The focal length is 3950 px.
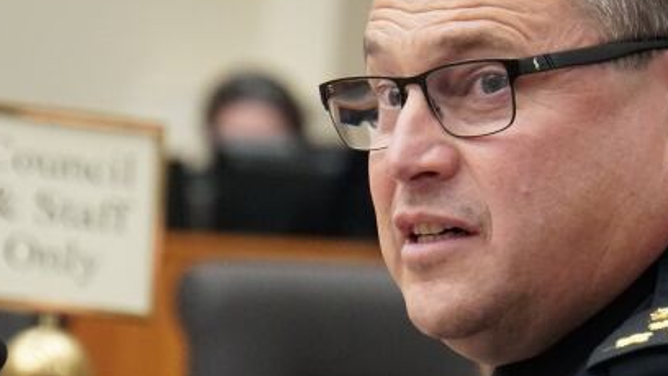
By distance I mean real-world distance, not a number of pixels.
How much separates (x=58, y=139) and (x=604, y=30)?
2.01m

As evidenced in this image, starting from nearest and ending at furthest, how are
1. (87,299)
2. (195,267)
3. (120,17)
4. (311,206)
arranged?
(87,299) → (195,267) → (311,206) → (120,17)

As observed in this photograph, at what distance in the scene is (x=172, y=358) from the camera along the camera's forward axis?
6923 mm

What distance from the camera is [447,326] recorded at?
279 cm

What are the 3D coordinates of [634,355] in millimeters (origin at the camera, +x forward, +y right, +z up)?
(2422, 184, -103)

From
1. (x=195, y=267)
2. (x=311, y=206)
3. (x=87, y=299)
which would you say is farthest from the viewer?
(x=311, y=206)

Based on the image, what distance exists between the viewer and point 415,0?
2880mm

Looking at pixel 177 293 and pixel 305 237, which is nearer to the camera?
pixel 177 293

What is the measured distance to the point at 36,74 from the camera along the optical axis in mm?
13060

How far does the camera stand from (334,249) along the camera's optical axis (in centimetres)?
695

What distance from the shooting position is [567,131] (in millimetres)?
2736

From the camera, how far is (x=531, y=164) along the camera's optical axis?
2.73 metres

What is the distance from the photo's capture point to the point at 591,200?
8.95 ft

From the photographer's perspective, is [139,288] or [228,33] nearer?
[139,288]

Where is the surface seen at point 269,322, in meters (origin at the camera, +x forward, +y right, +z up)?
(5.71, -0.09, -0.20)

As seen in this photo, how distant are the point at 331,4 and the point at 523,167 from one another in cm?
1056

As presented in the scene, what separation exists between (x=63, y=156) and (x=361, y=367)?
1.15 m

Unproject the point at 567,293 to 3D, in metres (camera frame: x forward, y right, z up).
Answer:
(2.77, 0.16, -0.07)

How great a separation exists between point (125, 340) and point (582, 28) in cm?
420

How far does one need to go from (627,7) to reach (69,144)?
203 centimetres

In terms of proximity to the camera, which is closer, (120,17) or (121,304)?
(121,304)

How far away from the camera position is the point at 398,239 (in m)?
2.89

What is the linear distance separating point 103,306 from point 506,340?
1895mm
